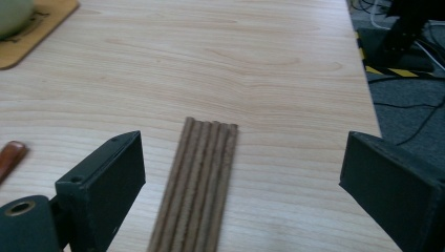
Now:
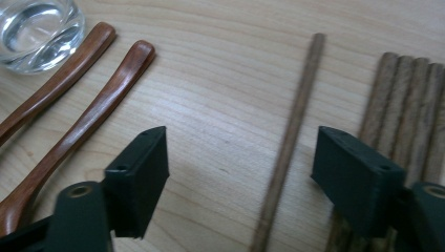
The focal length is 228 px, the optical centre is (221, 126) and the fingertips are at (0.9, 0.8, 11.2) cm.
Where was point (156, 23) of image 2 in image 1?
[31, 123]
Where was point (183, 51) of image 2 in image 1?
[53, 143]
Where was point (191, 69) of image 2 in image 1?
[59, 156]
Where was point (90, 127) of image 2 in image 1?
out of view
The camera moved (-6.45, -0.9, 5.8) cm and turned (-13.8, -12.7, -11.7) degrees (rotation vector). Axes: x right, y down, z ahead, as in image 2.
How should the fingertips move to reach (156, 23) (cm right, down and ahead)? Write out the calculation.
Same point in image 1: (31, 123)
Lens distortion: small
Corrected for the turn = (31, 123) rotated by (13.8, 12.7, 11.7) degrees = (107, 41)
Disparity in x = 107 - 156 = -49 px
Pixels from centre = 107 - 221 = -114 px
Depth = (focal length × move right - pixels from centre × move ahead) / disparity = (228 × (-6.45) - (-114) × 5.8) / (-49) = (-1470.6 - (-661.2)) / (-49) = -809.4 / (-49) = 16.5 cm
Right of the camera = (x - centre x) × depth / focal length = (156 - 221) × 16.5 / 228 = -4.7 cm
Down from the camera = (y - centre y) × depth / focal length = (23 - 126) × 16.5 / 228 = -7.5 cm
From the fingertips = (right, down, depth) - fingertips = (-4.7, -7.5, 16.5) - (0.9, 0.8, 11.2) = (-5.6, -8.3, 5.3) cm
Would closing now pinch that exact spot? no
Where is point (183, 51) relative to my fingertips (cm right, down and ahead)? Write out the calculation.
Same point in image 1: (53, 143)
Lens distortion: small
Corrected for the turn = (53, 143) rotated by (13.8, 12.7, 11.7) degrees = (123, 63)
Disparity in x = 123 - 183 = -60 px
Pixels from centre = 123 - 221 = -98 px
Depth = (focal length × move right - pixels from centre × move ahead) / disparity = (228 × (-6.45) - (-98) × 5.8) / (-60) = (-1470.6 - (-568.4)) / (-60) = -902.2 / (-60) = 15.0 cm
Right of the camera = (x - centre x) × depth / focal length = (183 - 221) × 15.0 / 228 = -2.5 cm
Down from the camera = (y - centre y) × depth / focal length = (51 - 126) × 15.0 / 228 = -4.9 cm
From the fingertips = (right, down, depth) - fingertips = (-2.5, -4.9, 15.0) - (0.9, 0.8, 11.2) = (-3.4, -5.7, 3.8) cm
Would closing now pinch that exact spot? no
